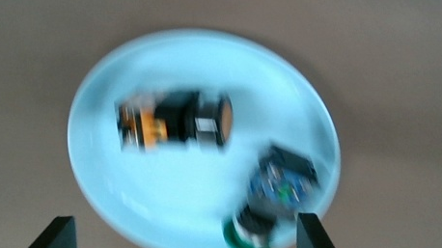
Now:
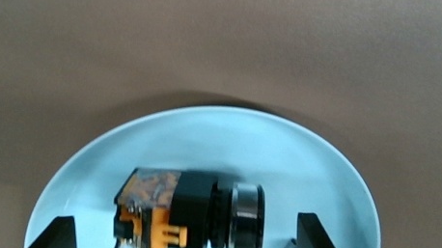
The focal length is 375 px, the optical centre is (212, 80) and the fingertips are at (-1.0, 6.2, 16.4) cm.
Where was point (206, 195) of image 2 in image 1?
[182, 102]
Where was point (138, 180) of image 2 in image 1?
[136, 95]
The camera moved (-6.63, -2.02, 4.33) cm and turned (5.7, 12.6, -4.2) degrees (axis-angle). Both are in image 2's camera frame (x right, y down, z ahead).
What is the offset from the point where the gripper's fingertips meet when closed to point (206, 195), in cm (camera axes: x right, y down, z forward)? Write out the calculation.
Same point in image 1: (182, 102)
Lens distortion: small
Corrected for the turn = (182, 102) rotated by (-5.7, -12.6, 4.2) degrees = (92, 136)
Shift in x = 92 - 206 = -114 px
Pixels from centre = 92 - 212 = -120 px
Depth = (focal length * move right - pixels from centre * move ahead) / shift = (375 * (-6.63) - (-120) * 4.33) / (-114) = (-2486.25 - (-519.6)) / (-114) = -1966.65 / (-114) = 17.3 cm
Right of the camera = (x - centre x) * depth / focal length = (206 - 212) * 17.3 / 375 = -0.3 cm
Down from the camera = (y - centre y) * depth / focal length = (195 - 80) * 17.3 / 375 = 5.3 cm
From the fingertips = (right, down, depth) - fingertips = (-0.3, 5.3, 17.3) - (-1.0, 6.2, 16.4) = (0.7, -0.9, 0.9) cm
Would closing now pinch that exact spot? maybe
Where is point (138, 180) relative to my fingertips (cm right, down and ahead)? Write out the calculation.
Same point in image 1: (136, 95)
Lens distortion: small
Corrected for the turn = (136, 95) rotated by (-5.7, -12.6, 4.2) degrees = (41, 126)
Shift in x = 41 - 138 = -97 px
Pixels from centre = 41 - 212 = -171 px
Depth = (focal length * move right - pixels from centre * move ahead) / shift = (375 * (-6.63) - (-171) * 4.33) / (-97) = (-2486.25 - (-740.43)) / (-97) = -1745.82 / (-97) = 18.0 cm
Right of the camera = (x - centre x) * depth / focal length = (138 - 212) * 18.0 / 375 = -3.6 cm
Down from the camera = (y - centre y) * depth / focal length = (180 - 80) * 18.0 / 375 = 4.8 cm
From the fingertips = (right, down, depth) - fingertips = (-3.6, 4.8, 18.0) - (-1.0, 6.2, 16.4) = (-2.6, -1.4, 1.6) cm
Would closing now pinch that exact spot? no
